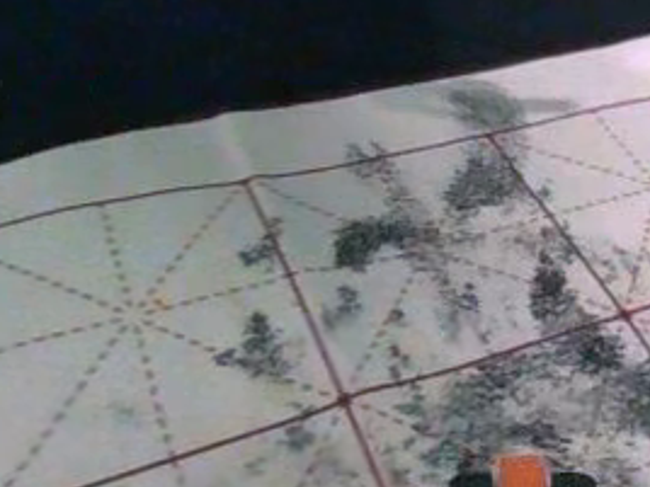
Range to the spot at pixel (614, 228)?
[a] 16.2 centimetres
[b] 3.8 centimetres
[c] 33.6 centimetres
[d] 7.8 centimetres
c
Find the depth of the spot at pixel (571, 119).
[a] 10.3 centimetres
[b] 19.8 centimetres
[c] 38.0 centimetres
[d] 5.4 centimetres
c
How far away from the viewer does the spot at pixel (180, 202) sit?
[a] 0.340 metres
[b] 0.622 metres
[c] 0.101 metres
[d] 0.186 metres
a
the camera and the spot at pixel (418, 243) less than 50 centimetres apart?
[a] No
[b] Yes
b
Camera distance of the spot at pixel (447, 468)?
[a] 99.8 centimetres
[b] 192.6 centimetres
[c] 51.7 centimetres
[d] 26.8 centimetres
d
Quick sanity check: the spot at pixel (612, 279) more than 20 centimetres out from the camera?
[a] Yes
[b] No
a
